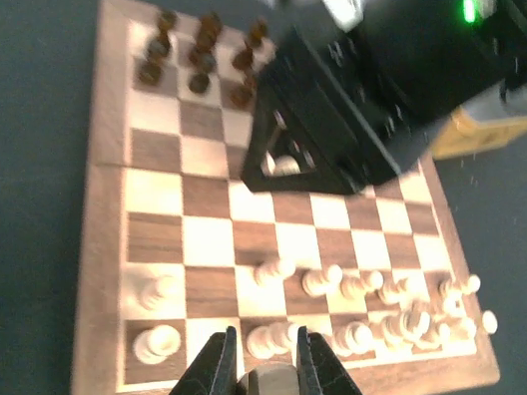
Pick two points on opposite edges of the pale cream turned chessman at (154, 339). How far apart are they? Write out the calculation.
Actual span ≈ 1.4 cm
Endpoints: (150, 329), (164, 359)
Span in the image = sqrt((164 - 150)^2 + (359 - 329)^2) = 33 px
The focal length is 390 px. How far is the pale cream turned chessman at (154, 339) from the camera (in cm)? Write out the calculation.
Depth = focal length * actual span / span in the image = 390 * 1.4 / 33 = 16.5 cm
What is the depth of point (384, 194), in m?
0.314
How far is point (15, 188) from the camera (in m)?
0.220
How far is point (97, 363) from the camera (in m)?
0.181
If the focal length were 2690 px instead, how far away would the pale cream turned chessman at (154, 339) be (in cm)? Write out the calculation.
Depth = focal length * actual span / span in the image = 2690 * 1.4 / 33 = 114.1 cm
